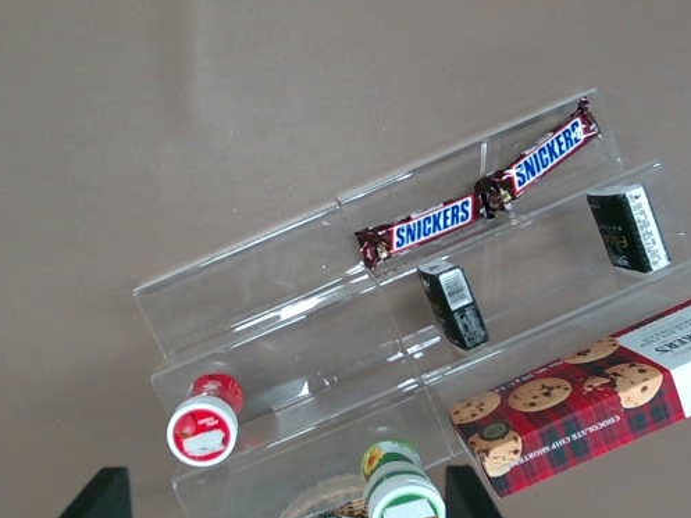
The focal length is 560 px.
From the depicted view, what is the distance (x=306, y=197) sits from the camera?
0.573 meters

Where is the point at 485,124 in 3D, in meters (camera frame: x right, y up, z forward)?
(0.146, 0.140, 0.586)

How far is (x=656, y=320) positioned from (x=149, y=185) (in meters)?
0.478

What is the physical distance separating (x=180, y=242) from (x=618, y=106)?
0.478 meters

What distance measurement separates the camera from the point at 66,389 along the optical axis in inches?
22.32

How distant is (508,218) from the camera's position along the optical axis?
1.760ft

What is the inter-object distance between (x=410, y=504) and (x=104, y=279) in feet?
1.274

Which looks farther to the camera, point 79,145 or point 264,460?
point 79,145

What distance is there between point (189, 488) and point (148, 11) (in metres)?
0.449

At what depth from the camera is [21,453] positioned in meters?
0.568

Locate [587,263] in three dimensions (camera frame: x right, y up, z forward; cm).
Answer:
(26.1, -0.5, 60.7)

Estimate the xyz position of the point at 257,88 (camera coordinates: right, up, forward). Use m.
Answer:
(-0.088, 0.172, 0.561)

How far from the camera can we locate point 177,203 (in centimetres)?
56.1

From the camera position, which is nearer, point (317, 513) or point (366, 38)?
point (317, 513)

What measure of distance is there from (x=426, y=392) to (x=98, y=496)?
339mm

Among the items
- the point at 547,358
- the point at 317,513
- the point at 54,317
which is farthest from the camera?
the point at 54,317

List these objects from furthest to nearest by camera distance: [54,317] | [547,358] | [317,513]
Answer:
[54,317]
[317,513]
[547,358]

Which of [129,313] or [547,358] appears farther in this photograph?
[129,313]

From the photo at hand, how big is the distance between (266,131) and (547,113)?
290mm

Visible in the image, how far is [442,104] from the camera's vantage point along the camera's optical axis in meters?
0.580

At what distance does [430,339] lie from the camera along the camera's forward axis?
59.6 cm

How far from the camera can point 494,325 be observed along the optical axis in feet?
1.979

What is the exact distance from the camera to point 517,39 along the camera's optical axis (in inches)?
22.92
